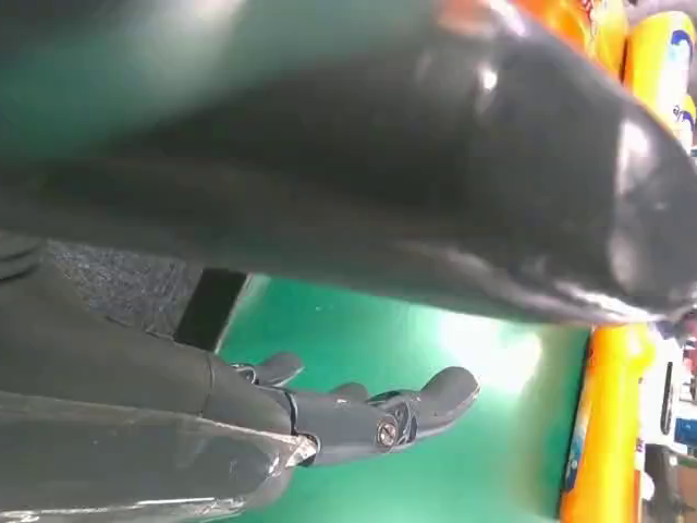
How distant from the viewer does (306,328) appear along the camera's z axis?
226mm

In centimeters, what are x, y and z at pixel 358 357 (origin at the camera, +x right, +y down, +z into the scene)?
(0.6, 5.2, 25.3)

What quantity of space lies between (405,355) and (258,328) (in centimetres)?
11.2

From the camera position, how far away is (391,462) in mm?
277

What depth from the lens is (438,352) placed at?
314 millimetres

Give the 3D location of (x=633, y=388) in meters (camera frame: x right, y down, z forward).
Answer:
(0.304, 0.136, 0.490)

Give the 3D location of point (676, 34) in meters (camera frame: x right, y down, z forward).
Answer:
(0.418, -0.289, 0.585)

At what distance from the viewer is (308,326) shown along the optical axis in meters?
0.227

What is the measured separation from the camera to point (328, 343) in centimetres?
23.6

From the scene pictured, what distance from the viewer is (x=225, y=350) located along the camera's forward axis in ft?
0.643

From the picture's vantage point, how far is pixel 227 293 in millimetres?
199

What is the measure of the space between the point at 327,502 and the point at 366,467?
1.25 inches

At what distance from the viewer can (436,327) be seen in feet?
1.018

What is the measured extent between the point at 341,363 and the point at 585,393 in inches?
16.01

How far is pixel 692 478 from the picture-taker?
91.7cm
